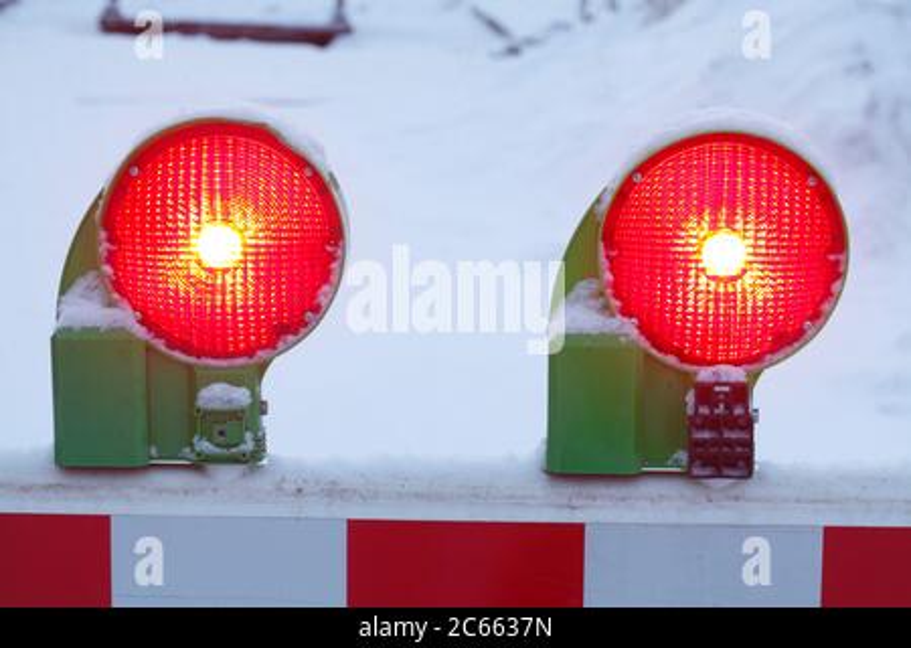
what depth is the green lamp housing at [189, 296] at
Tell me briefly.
Close to 1.57 meters.
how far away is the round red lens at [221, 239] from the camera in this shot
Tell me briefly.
The camera is 1.55 meters from the round red lens at [221, 239].
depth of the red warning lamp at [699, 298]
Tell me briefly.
Depth: 1.57 meters.
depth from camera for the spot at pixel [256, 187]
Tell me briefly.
Somewhere near 1.55 meters.
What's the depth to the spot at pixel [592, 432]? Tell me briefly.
The camera is 1.63 meters from the spot at pixel [592, 432].
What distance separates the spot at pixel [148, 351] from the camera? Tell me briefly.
1.62 meters from the camera.
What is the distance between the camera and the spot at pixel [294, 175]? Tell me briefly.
About 1.55 meters from the camera.
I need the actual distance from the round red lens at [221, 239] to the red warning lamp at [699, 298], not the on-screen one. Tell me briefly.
Close to 0.36 meters.
